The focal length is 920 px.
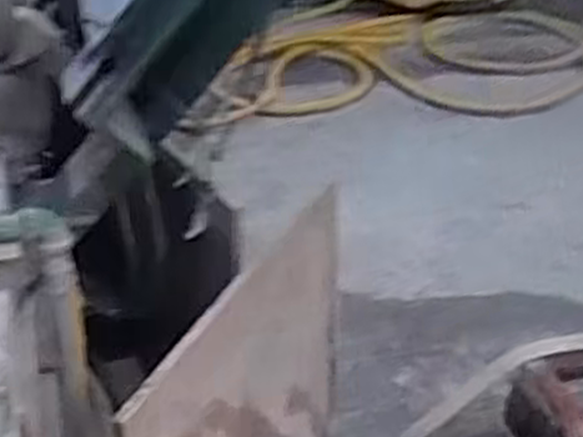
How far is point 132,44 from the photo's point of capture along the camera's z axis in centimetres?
106.5

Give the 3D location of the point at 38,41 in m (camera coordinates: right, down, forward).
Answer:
(-0.343, -0.236, 1.279)

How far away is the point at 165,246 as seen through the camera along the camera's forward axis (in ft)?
5.374

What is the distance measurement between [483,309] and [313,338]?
3.519 ft

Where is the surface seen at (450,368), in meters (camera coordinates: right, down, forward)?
(0.370, 0.351, 2.118)

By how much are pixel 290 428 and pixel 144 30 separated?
0.756 metres

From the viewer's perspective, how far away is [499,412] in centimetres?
195.1

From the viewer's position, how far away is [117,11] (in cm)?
104.2

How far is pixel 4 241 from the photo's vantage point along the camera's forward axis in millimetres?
1001

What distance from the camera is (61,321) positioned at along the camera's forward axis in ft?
3.670

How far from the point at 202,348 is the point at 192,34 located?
0.389 meters

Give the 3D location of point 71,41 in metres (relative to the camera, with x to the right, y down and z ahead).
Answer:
(-0.299, -0.238, 1.287)

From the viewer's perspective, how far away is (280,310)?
1.343m

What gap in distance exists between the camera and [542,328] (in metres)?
2.278

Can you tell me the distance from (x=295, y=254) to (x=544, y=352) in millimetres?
753

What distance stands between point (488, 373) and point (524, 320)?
1.845 ft

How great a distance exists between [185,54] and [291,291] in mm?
376

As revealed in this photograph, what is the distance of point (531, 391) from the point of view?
72.66 inches
